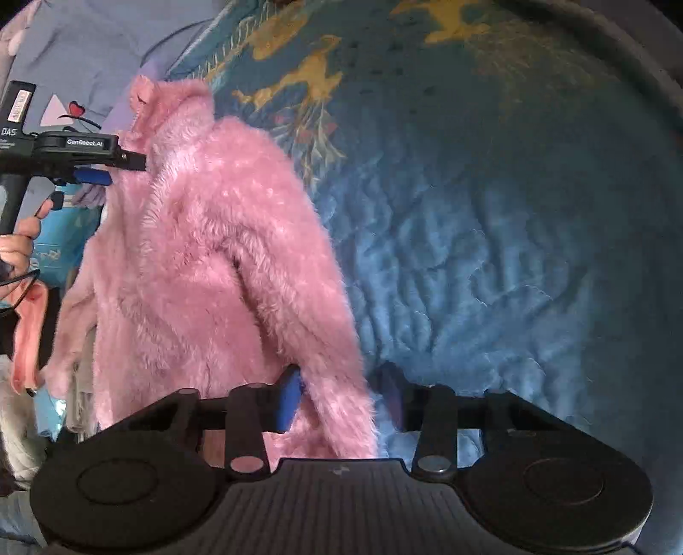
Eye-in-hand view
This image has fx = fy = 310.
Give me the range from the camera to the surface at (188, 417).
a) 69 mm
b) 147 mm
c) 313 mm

a

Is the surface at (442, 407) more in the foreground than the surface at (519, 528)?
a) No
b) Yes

a

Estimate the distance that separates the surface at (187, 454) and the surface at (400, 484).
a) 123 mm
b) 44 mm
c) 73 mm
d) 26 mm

b

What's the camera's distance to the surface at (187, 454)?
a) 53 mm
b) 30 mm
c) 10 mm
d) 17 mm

a

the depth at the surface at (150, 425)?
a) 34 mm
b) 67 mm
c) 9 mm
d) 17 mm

b

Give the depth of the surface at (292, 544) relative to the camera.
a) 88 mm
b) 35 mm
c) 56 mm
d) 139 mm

b

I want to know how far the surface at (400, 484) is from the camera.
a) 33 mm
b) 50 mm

b

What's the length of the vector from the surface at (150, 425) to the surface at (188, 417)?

12 mm

